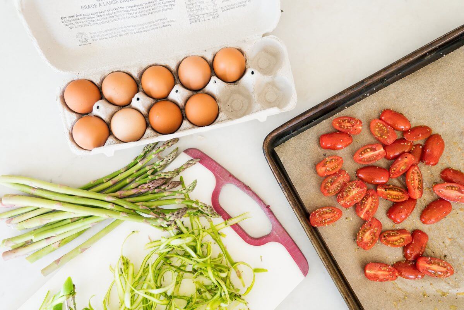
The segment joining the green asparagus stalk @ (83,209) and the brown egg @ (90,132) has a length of 9.2 centimeters.
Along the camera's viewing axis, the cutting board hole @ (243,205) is 43.3 centimeters out.
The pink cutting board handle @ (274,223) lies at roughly 42.1 centimeters from the camera.
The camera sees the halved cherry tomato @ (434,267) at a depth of 40.0 centimeters.
